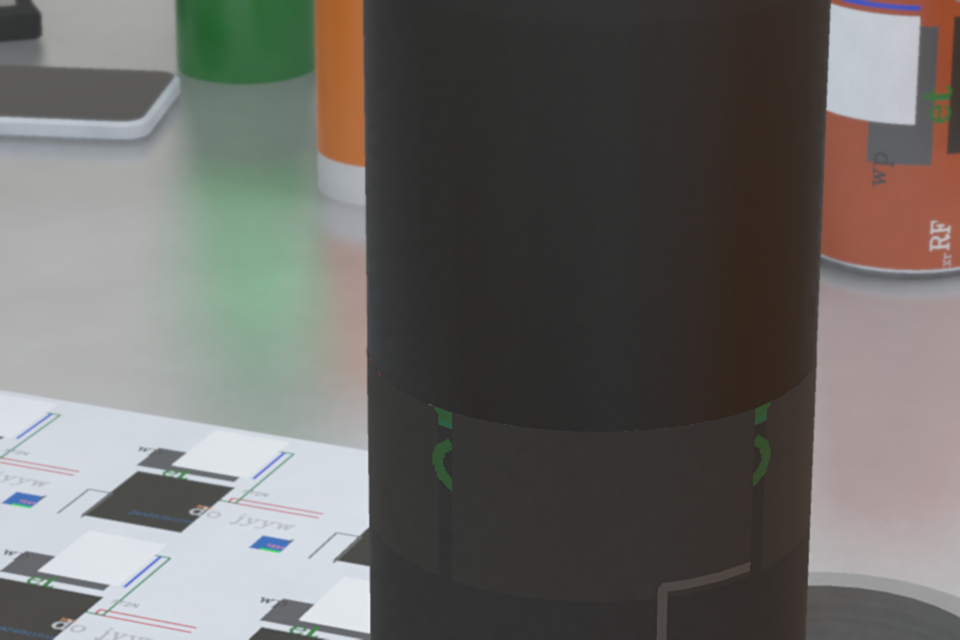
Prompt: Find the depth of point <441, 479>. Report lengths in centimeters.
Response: 61

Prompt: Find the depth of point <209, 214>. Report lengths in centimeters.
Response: 119

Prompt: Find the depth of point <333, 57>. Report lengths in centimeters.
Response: 118

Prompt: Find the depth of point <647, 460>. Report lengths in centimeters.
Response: 60

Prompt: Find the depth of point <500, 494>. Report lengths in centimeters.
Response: 60

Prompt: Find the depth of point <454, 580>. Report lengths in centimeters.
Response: 61

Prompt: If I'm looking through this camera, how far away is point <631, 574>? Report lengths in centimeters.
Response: 60

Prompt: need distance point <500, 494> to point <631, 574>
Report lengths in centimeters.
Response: 3

